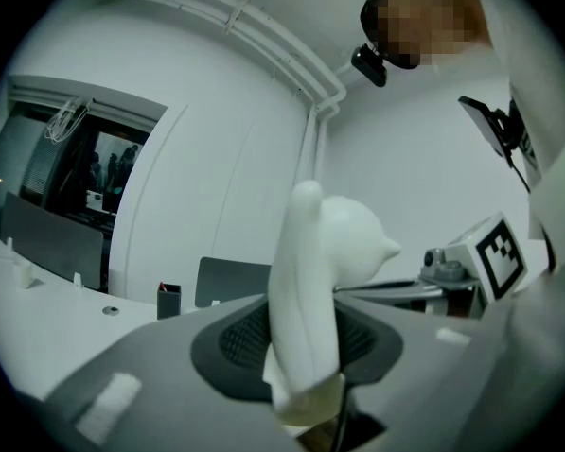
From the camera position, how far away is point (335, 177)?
124.9 centimetres

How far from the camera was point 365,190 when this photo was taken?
100.6 centimetres

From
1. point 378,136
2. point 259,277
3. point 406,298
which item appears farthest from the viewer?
point 378,136

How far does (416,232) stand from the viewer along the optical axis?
677 mm

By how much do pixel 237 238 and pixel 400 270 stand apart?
1048 millimetres

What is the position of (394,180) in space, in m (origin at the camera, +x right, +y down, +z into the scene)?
(0.822, -0.340, 0.854)

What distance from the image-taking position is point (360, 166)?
109.1cm

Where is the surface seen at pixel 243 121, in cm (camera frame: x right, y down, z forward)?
(-29.7, -77.7, 90.5)

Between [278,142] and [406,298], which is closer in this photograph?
[406,298]

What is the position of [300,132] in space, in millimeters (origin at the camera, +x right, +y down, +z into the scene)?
(173, -944, 1277)

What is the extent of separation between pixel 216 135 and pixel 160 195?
50.5cm

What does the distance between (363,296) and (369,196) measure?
42.57 inches

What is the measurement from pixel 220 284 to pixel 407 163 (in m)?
1.43

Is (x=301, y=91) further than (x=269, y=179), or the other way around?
(x=301, y=91)

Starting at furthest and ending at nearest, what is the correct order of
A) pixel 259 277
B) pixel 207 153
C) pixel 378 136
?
pixel 378 136 > pixel 207 153 > pixel 259 277

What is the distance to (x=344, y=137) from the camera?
1.30 metres

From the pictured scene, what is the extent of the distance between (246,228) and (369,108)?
180.8cm

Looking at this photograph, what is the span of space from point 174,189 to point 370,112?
1.91 meters

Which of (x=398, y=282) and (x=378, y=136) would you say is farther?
(x=378, y=136)

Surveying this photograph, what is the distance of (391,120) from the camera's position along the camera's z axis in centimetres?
94.5

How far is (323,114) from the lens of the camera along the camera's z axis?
4.720 ft

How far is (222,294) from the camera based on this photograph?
0.59m

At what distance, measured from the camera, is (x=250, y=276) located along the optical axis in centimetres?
66.8
